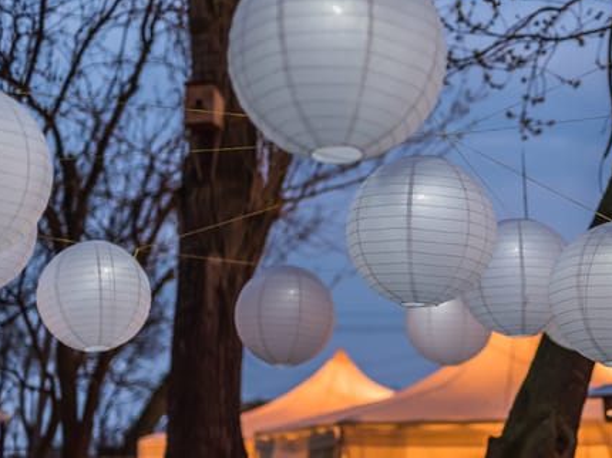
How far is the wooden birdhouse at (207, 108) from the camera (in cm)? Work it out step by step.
Opposite edges: (203, 82), (203, 127)
True size ~ 28.1 cm
Size in the image = 127 - 82 = 45 px
Focal length ~ 1040 px
Depth = focal length * true size / size in the image = 1040 * 28.1 / 45 = 649.4 cm
